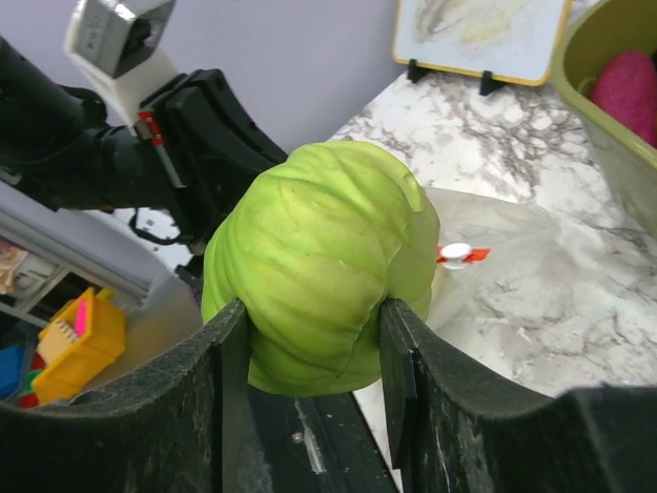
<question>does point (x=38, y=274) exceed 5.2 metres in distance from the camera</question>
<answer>No.</answer>
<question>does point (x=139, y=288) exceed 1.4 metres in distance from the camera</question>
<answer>No.</answer>
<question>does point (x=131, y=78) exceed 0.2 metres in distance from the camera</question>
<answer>Yes.</answer>
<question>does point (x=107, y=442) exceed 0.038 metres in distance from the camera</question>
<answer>Yes.</answer>
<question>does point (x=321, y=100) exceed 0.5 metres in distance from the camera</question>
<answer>Yes.</answer>
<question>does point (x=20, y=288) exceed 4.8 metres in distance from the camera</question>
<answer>No.</answer>
